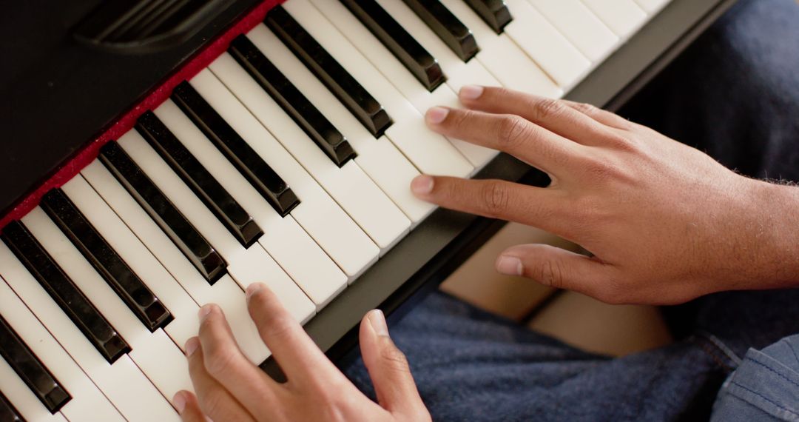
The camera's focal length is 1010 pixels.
Operator: real length of the piano key at x=311, y=191?
[A] 14.2 cm
[B] 8.1 cm
[C] 4.6 cm
[D] 2.6 cm
Robot: [A] 14.2 cm
Operator: The piano key at x=311, y=191 is how far from the black key at x=162, y=212?
[A] 8.1 cm
[B] 13.2 cm
Robot: [A] 8.1 cm
Operator: length the black key at x=162, y=212 please
[A] 15.1 cm
[B] 9.5 cm
Robot: [B] 9.5 cm
